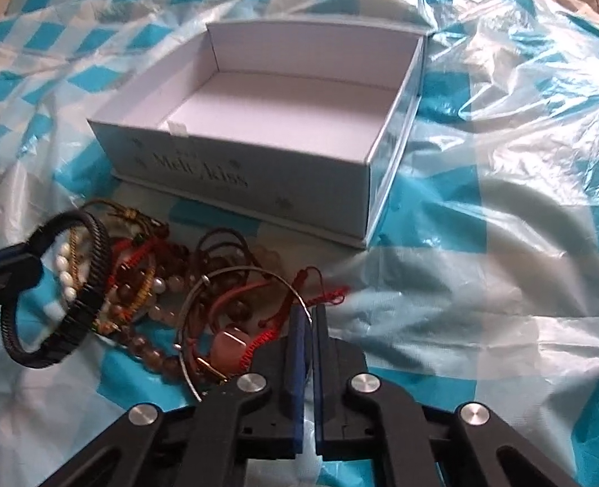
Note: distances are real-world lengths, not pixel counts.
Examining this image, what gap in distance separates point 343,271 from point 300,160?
0.179ft

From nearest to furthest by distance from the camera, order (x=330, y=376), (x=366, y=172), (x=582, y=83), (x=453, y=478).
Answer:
(x=453, y=478) → (x=330, y=376) → (x=366, y=172) → (x=582, y=83)

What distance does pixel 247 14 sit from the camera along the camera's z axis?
0.34 metres

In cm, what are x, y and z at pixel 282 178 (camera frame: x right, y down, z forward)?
(-0.7, -2.7, 14.5)

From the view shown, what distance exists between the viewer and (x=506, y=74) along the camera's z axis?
8.30 inches

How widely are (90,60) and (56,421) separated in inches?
15.84

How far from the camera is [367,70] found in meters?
0.22

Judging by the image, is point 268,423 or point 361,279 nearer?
point 268,423

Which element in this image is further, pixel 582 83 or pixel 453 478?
pixel 582 83

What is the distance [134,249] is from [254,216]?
2.61 inches

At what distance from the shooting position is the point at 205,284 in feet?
0.49

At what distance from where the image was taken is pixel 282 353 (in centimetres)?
9.2

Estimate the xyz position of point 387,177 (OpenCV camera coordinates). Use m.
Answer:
(0.042, -0.032, 0.161)

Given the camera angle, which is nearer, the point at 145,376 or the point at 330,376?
the point at 330,376

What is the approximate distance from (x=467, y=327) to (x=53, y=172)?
0.27m

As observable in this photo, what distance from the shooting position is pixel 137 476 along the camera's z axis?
46 mm

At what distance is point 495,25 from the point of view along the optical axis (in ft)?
0.79

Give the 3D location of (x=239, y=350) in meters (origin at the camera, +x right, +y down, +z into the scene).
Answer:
(-0.024, 0.043, 0.132)

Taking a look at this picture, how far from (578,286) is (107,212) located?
0.26 m

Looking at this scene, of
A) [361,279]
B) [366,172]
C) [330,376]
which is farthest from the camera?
[361,279]

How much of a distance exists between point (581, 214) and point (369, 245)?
0.11 meters

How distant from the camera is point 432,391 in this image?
0.395 ft

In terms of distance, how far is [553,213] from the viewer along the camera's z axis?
12.9 cm
